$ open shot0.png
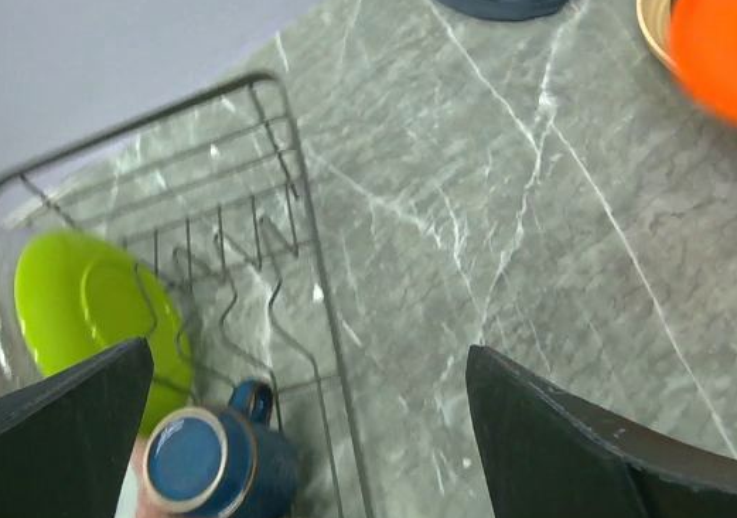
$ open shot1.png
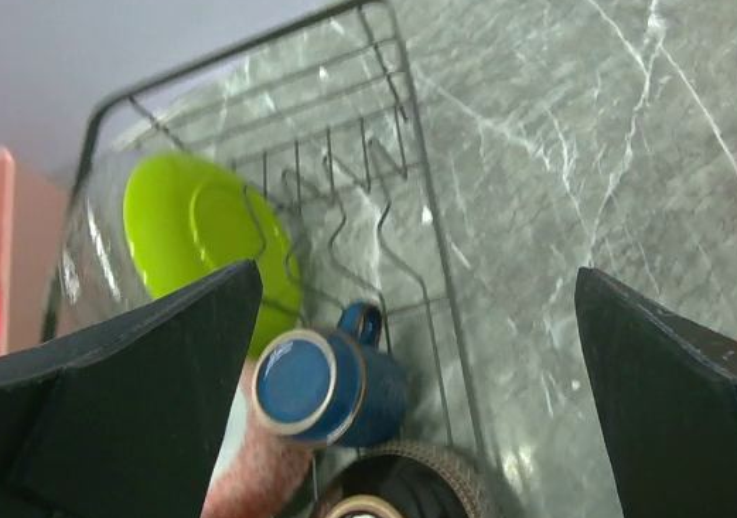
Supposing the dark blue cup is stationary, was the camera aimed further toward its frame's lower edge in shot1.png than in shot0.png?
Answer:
Yes.
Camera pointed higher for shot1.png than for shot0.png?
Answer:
No.
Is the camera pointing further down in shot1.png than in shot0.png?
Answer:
Yes.
